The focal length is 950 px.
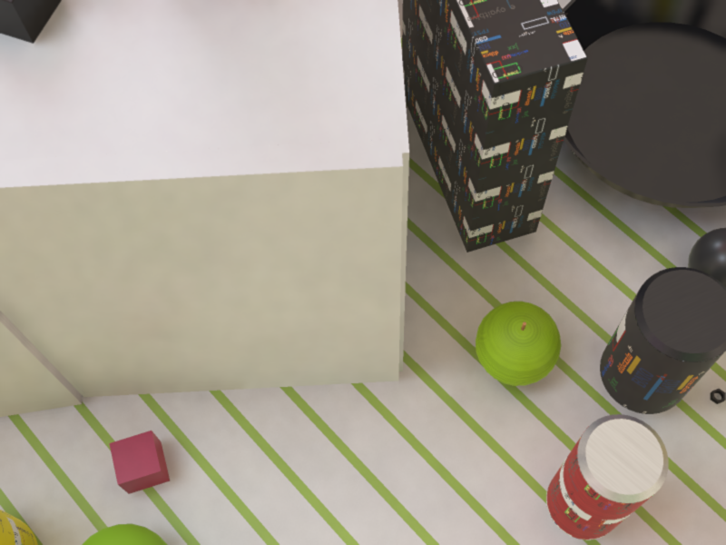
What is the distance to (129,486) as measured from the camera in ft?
2.20

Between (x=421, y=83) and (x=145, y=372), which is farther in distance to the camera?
(x=421, y=83)

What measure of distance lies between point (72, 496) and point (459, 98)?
39.7 cm

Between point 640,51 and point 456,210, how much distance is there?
0.786ft

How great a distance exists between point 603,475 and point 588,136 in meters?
0.35

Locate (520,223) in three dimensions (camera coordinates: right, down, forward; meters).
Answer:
(0.124, -0.038, 0.745)

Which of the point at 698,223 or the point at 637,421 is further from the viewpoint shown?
the point at 698,223

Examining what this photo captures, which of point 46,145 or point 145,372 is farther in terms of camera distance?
point 145,372

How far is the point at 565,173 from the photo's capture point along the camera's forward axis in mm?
791

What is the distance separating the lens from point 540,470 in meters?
0.69

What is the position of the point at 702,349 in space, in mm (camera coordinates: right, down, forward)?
(213, 48, 593)

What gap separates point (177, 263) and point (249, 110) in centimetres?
10.9

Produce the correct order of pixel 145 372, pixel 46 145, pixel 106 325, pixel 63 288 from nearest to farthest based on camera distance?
1. pixel 46 145
2. pixel 63 288
3. pixel 106 325
4. pixel 145 372

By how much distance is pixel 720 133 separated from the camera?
0.80m

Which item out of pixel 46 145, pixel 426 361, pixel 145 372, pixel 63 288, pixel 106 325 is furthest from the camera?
pixel 426 361

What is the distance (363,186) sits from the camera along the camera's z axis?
45.3 cm

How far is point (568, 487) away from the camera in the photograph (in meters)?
0.59

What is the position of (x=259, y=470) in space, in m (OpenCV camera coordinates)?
(-0.075, 0.144, 0.692)

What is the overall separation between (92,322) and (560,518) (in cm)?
33.8

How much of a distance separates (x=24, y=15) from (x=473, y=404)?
41.6cm

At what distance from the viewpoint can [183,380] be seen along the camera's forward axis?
2.278ft

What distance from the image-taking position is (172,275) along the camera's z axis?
0.53 m

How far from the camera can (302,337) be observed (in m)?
0.63
